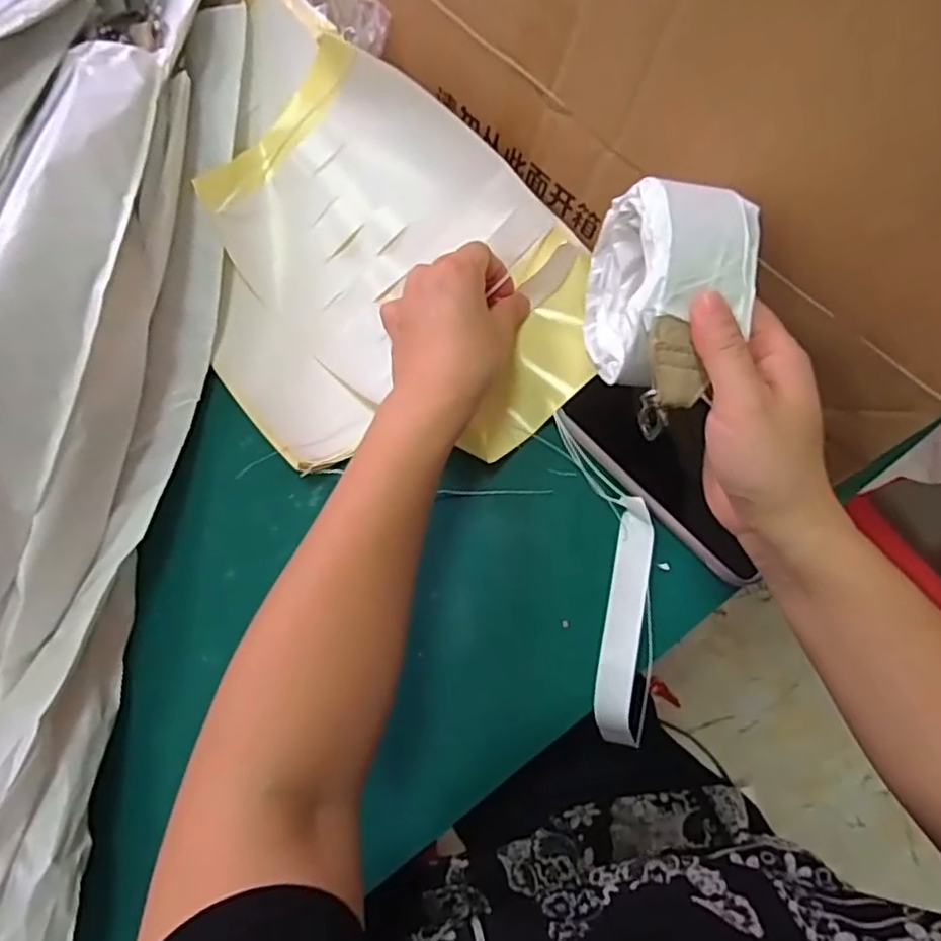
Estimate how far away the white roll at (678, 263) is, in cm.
33.5
